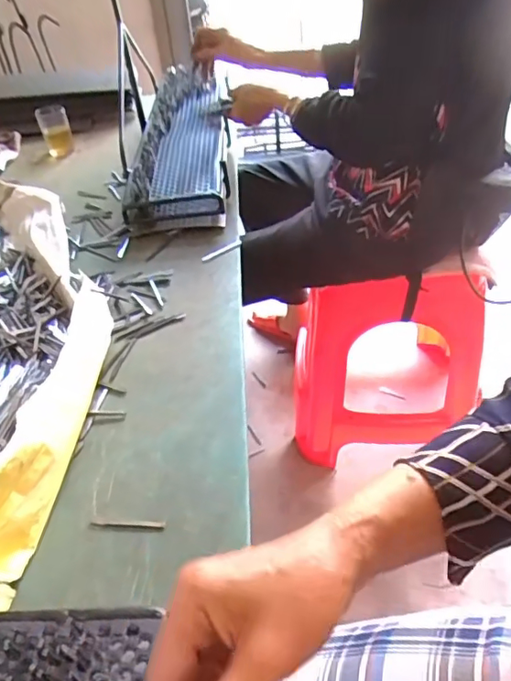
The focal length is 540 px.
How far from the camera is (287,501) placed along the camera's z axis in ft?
3.921

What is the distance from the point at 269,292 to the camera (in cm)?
102.4

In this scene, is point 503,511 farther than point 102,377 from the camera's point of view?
No

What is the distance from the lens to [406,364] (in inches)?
65.30

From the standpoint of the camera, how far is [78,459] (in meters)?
0.509

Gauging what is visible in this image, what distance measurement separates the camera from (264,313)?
156.0 cm

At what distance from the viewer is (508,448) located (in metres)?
0.323

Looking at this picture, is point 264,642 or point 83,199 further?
point 83,199

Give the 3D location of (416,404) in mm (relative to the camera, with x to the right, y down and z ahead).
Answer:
(399, 158, 1338)

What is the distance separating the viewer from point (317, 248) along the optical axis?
930 millimetres

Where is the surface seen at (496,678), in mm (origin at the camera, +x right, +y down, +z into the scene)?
(165, 232, 369)

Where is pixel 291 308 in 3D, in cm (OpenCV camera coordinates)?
(10.0, -8.7, 149.3)

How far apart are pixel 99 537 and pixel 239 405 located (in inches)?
7.14

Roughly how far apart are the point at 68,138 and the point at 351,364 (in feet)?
3.381

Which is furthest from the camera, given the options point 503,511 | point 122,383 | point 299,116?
point 299,116

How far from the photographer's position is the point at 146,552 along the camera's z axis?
43.7cm

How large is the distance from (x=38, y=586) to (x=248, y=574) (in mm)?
242

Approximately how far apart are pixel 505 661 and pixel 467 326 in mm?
692

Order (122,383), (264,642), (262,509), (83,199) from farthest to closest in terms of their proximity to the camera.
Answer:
1. (262,509)
2. (83,199)
3. (122,383)
4. (264,642)

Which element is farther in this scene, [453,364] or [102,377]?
[453,364]

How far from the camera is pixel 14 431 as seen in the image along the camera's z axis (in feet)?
1.553

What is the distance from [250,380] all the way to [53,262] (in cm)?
77.4

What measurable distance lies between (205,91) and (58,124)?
31.5 cm
